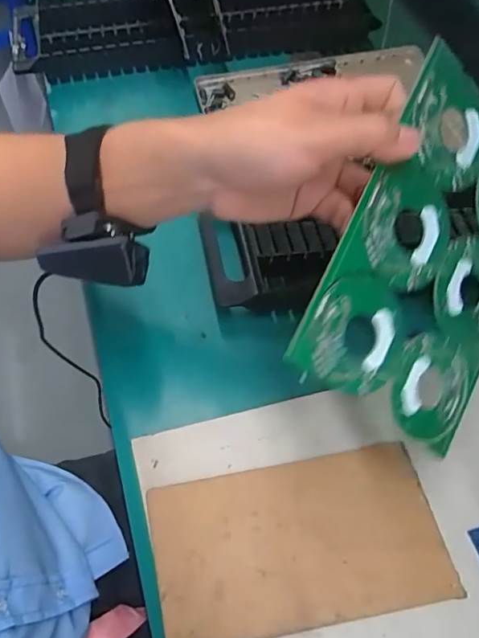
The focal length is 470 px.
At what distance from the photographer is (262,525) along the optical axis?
1.061ft

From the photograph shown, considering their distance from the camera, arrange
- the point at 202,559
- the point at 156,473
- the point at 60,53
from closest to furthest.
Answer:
the point at 202,559 < the point at 156,473 < the point at 60,53

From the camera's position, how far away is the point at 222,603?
294 millimetres

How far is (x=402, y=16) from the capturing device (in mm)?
698

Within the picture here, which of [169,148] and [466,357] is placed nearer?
[169,148]

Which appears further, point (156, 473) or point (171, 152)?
point (156, 473)

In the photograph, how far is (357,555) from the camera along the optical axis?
319 millimetres

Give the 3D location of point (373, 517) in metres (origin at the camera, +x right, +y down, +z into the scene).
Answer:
(0.098, 0.147, 0.336)

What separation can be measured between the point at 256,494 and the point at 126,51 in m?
0.524

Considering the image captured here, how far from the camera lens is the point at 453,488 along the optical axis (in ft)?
1.154

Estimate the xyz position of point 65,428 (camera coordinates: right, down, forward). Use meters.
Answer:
(-0.272, 0.172, 0.693)

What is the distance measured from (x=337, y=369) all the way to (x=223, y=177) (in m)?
0.127

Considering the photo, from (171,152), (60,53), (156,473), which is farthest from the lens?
(60,53)

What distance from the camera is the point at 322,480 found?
346 mm

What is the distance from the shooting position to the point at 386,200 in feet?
0.934

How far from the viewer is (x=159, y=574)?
302mm

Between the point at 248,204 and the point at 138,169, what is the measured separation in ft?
0.226

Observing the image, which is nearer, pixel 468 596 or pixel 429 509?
pixel 468 596

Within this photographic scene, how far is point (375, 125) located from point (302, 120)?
0.039m

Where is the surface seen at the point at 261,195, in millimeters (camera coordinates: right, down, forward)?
(12, -71, 289)

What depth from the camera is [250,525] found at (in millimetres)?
323

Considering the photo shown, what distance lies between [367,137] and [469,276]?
0.122 metres

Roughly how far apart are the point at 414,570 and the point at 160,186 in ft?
1.011
